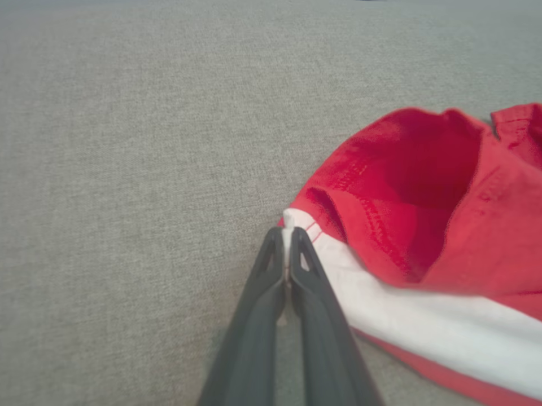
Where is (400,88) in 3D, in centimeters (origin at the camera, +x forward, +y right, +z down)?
(18.3, 8.7, -7.7)

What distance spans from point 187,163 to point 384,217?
0.319 ft

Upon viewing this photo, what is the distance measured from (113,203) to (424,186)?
0.139 metres

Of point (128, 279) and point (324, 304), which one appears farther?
point (128, 279)

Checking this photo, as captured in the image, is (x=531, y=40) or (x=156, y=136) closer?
(x=156, y=136)

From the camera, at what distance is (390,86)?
0.183m

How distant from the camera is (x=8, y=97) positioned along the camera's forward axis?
159 mm

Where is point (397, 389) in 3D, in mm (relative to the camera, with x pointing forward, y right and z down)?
(98, 48, 72)

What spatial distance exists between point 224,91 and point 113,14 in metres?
0.125

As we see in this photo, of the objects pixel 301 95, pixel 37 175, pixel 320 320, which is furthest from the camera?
pixel 301 95

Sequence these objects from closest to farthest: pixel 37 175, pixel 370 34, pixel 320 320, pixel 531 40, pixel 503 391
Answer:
pixel 320 320
pixel 503 391
pixel 37 175
pixel 370 34
pixel 531 40

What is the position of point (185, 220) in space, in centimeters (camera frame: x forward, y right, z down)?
(12.5, -3.7, 0.8)

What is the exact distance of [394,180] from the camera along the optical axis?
127 mm

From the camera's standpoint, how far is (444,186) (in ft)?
0.380

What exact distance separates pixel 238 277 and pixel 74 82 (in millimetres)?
152

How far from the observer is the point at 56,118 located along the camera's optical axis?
0.497ft

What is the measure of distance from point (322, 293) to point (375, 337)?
1.89 inches

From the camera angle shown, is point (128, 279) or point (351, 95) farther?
point (351, 95)

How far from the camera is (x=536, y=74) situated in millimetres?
214

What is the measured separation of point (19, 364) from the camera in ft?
0.313

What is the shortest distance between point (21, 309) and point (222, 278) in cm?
7.4

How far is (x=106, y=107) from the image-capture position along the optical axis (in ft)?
0.516

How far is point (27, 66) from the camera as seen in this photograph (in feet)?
0.573
